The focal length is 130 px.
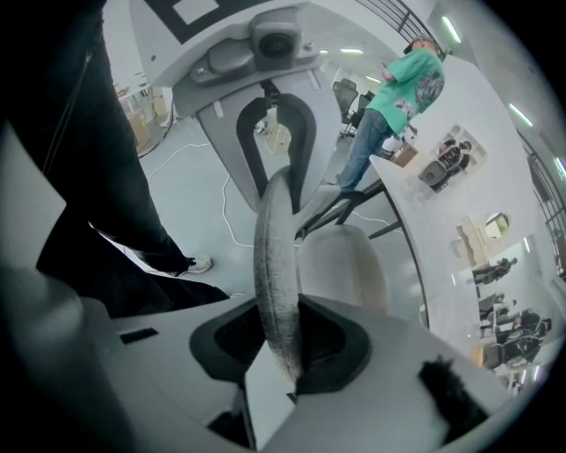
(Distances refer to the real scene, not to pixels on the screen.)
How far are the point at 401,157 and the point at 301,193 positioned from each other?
3.955 metres

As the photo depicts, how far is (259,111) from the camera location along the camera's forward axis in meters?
0.091

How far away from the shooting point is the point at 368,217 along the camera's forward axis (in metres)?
1.339

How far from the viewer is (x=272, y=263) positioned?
8.5cm

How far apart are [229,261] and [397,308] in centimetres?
156.4

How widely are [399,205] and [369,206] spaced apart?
1367 millimetres

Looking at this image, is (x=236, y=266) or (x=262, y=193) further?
(x=236, y=266)

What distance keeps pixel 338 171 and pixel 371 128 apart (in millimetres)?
942

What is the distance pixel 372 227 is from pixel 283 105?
1.535 metres

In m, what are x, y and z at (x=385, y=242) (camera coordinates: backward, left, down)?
(-1.231, -1.077, 0.174)

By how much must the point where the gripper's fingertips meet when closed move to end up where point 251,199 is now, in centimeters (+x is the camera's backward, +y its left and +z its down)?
(0.0, 2.1, -7.6)

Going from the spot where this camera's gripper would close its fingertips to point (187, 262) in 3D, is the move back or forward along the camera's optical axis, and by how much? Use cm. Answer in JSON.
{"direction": "forward", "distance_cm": 55.3}

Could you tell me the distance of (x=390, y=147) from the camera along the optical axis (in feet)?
7.788

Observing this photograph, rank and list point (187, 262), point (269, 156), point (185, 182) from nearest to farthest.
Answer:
point (187, 262) < point (185, 182) < point (269, 156)

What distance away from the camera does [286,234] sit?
98 mm

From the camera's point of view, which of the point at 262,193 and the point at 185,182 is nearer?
the point at 262,193

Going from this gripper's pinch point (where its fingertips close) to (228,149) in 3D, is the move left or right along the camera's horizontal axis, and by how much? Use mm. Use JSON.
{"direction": "left", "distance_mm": 35}

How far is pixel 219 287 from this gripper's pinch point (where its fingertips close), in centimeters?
79.7

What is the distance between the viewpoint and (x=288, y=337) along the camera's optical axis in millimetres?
69

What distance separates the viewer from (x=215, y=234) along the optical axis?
0.861 metres

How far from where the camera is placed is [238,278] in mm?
774

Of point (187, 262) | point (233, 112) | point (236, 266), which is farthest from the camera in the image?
point (236, 266)

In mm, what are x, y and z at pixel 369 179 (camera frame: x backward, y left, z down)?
(-1709, -1239, -703)

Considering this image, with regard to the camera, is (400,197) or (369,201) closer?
(400,197)

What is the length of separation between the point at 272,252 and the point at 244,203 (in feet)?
3.341

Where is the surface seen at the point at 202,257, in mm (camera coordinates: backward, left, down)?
(-734, 508, 187)

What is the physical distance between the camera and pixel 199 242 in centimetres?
81.1
